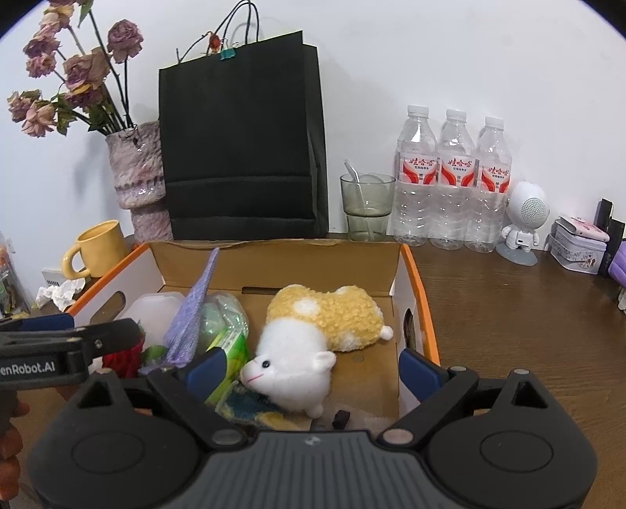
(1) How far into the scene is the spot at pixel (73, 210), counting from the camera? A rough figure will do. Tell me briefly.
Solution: The depth of the spot at pixel (73, 210) is 0.64 metres.
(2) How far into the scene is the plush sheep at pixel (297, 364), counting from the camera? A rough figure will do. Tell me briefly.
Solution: The depth of the plush sheep at pixel (297, 364) is 0.19 metres.
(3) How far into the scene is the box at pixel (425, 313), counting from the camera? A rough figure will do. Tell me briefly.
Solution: The depth of the box at pixel (425, 313) is 0.20 metres.
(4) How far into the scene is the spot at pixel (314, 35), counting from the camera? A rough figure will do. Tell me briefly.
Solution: The depth of the spot at pixel (314, 35) is 0.34 metres.
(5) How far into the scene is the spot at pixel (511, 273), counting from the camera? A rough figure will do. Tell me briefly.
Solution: The depth of the spot at pixel (511, 273) is 0.38 metres.
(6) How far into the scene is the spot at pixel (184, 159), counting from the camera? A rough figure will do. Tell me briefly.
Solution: The depth of the spot at pixel (184, 159) is 0.39 metres.
